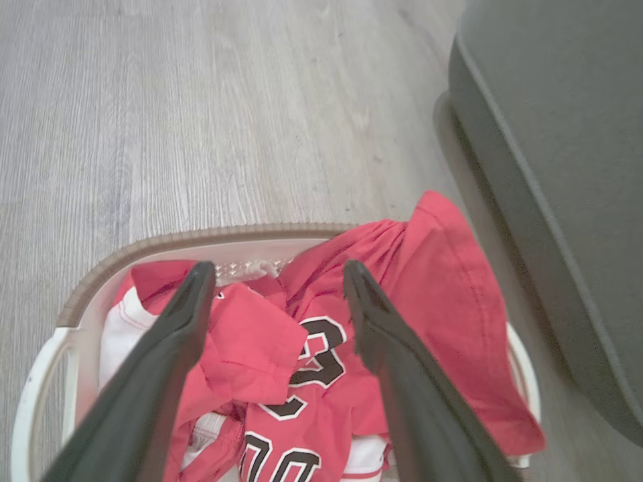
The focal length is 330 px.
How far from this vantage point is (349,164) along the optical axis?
0.469 meters

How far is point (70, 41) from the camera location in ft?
1.373

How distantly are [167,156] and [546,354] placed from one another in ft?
1.807

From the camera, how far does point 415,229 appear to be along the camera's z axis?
241 mm

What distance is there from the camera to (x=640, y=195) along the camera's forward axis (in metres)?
0.282

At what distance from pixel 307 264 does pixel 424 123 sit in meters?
0.376

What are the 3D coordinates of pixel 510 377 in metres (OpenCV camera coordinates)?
(0.121, 0.088, 0.222)

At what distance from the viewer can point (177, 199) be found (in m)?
0.385

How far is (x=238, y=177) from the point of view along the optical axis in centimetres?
41.7

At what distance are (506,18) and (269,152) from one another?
31.4 centimetres

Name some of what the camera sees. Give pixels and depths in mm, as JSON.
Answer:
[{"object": "grey-green seat", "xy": [599, 168], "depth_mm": 308}, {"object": "cream basket", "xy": [84, 300], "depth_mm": 191}]

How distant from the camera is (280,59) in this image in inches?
19.85

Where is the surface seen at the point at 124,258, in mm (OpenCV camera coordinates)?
(-131, 11, 205)

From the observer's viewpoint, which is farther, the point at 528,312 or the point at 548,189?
the point at 528,312

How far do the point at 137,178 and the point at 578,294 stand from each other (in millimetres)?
501

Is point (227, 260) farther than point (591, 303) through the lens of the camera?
No

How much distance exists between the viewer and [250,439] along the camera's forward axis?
0.777 feet

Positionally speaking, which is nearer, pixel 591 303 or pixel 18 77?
pixel 591 303
